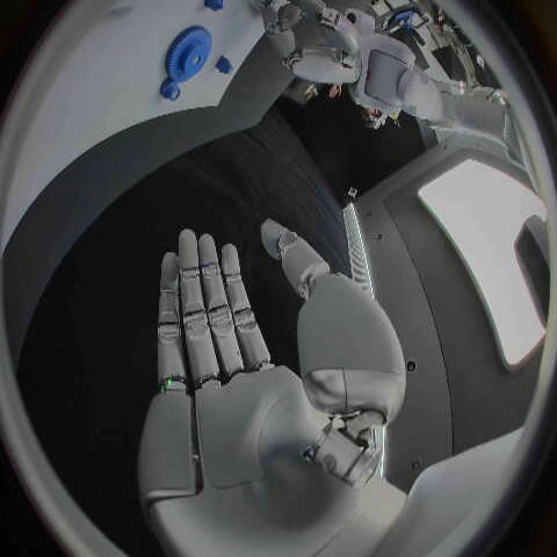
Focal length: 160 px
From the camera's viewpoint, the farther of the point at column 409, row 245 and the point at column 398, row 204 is the point at column 398, row 204.
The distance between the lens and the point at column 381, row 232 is 1.81 metres.
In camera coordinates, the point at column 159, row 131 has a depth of 0.16 metres.
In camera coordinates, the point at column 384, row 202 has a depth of 1.95 metres.
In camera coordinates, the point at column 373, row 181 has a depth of 2.23 metres.
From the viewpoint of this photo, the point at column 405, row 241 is 1.41 metres away.
